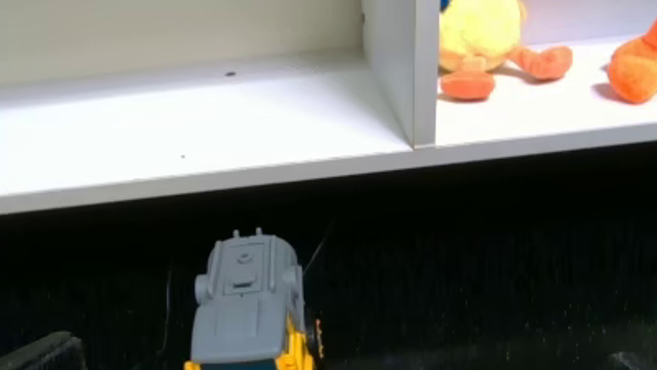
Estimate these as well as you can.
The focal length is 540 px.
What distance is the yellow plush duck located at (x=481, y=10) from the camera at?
about 14.2 inches
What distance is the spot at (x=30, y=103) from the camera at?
about 16.0 inches
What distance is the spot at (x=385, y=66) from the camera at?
about 14.3 inches
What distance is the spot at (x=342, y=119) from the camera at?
about 13.5 inches
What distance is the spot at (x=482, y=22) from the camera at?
about 14.2 inches
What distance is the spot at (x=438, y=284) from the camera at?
about 13.3 inches
